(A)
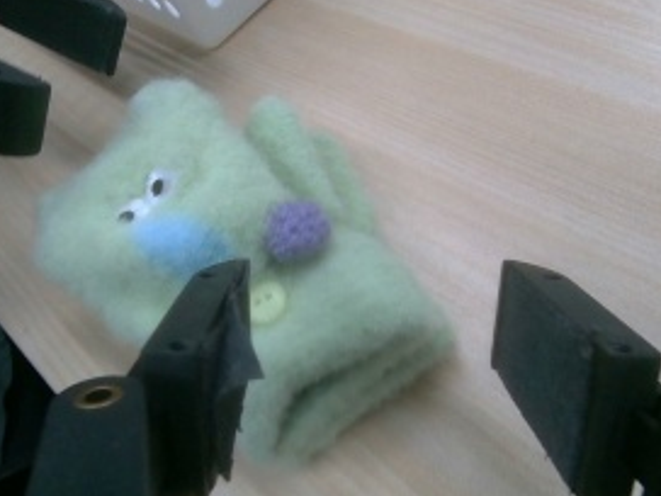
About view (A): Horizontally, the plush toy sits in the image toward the left.
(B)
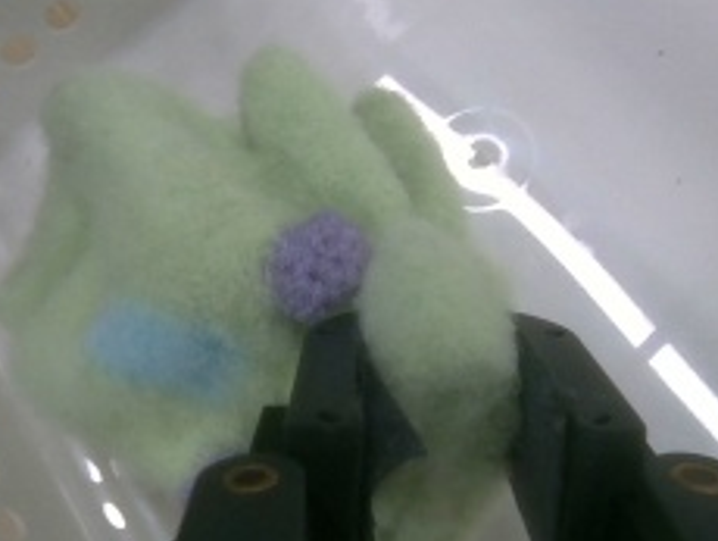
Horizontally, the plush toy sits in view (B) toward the left.
